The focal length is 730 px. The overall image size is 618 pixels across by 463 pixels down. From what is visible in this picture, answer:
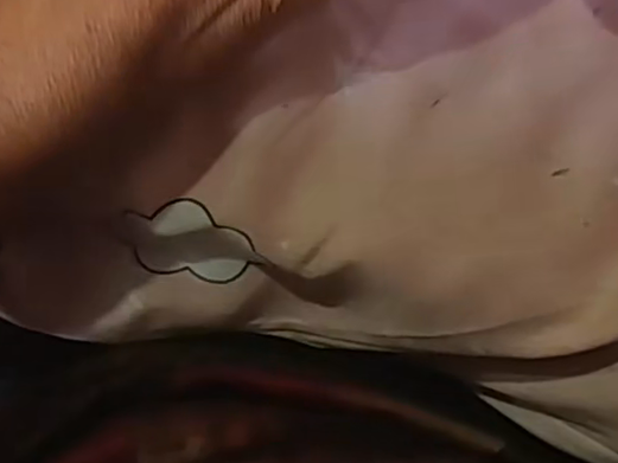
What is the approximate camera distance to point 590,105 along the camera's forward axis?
0.812ft

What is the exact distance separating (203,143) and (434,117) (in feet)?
0.268

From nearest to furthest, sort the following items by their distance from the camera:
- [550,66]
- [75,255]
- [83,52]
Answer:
[83,52], [550,66], [75,255]

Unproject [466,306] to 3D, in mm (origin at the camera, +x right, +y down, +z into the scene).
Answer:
(53, 25, 258)

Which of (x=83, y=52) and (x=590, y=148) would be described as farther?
(x=590, y=148)

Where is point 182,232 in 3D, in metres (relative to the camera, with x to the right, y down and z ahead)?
(-0.046, 0.000, 0.267)

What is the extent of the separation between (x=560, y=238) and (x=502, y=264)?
0.021m

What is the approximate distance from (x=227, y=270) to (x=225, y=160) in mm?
53

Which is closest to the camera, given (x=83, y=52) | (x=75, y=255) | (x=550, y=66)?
(x=83, y=52)

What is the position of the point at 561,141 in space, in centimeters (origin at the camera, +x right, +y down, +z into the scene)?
(8.5, -3.1, 25.0)

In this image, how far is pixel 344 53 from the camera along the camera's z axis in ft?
0.827

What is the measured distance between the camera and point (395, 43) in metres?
0.251

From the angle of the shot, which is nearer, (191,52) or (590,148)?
(191,52)

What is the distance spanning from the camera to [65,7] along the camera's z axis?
0.196 meters

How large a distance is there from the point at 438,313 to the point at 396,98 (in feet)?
0.248

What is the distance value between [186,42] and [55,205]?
101 mm

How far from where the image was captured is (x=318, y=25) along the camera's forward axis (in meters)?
0.247

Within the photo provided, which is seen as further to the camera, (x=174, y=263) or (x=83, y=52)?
(x=174, y=263)

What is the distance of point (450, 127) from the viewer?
0.250 m

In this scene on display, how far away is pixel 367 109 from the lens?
0.822 feet

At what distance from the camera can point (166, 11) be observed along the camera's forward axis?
20.2cm

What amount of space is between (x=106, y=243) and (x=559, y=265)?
16.7 centimetres

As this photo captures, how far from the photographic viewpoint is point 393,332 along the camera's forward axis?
283mm
